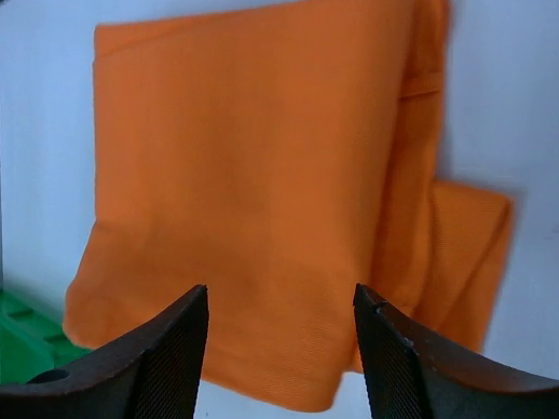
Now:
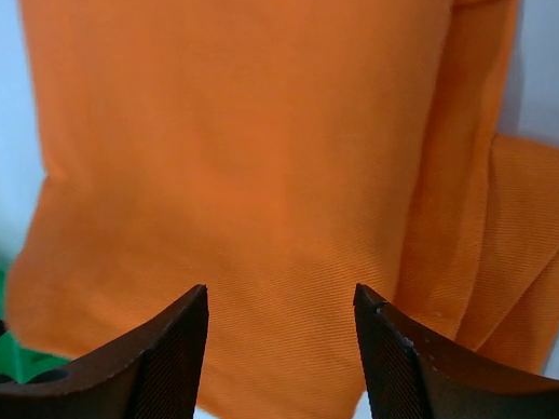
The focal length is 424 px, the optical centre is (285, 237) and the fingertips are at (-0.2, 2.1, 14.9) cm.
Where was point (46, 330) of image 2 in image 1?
[101, 333]
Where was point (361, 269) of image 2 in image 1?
[342, 272]
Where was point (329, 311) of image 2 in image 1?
[321, 303]
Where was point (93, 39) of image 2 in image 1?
[148, 115]
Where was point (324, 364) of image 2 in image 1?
[317, 341]
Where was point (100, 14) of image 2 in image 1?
[155, 98]
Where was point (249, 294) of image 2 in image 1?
[262, 298]
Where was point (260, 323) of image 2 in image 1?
[268, 318]
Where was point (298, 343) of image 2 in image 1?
[297, 329]
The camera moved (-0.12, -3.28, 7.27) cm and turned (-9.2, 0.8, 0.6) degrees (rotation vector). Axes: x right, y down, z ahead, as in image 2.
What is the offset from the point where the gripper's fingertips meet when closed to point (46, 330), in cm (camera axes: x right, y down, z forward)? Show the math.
Match in image 1: (101, 333)
Lens distortion: small
With the camera's turn undone = (101, 333) rotated by (9.2, -0.8, -0.6) degrees = (99, 266)
Parallax in y = 266 − 330 = -64 px
Pixels from centre = 266 − 237 = 29 px
Depth = (focal length × move down − pixels from centre × move ahead) / parallax = (424 × (-3.28) − 29 × 7.27) / (-64) = (-1390.72 − 210.83) / (-64) = -1601.55 / (-64) = 25.0 cm
Right of the camera ≈ -14.2 cm
Down from the camera ≈ 5.6 cm
Offset = (right, down, depth) − fingertips = (-14.2, 5.6, 25.0) − (-0.2, 2.1, 14.9) = (-14.0, 3.5, 10.1) cm
Between the fingers? no
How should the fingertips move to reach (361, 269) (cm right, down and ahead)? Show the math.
Match in image 1: (342, 272)
Lens distortion: small
With the camera's turn undone = (342, 272) rotated by (9.2, -0.8, -0.6) degrees = (336, 203)
Parallax in y = 203 − 269 = -66 px
Pixels from centre = 203 − 237 = -34 px
Depth = (focal length × move down − pixels from centre × move ahead) / parallax = (424 × (-3.28) − (-34) × 7.27) / (-66) = (-1390.72 − (-247.18)) / (-66) = -1143.54 / (-66) = 17.3 cm
Right of the camera = (x − centre x) × depth / focal length = (361 − 285) × 17.3 / 424 = 3.1 cm
Down from the camera = (y − centre y) × depth / focal length = (269 − 237) × 17.3 / 424 = 1.3 cm
Offset = (right, down, depth) − fingertips = (3.1, 1.3, 17.3) − (-0.2, 2.1, 14.9) = (3.3, -0.8, 2.4) cm
Between the fingers? no
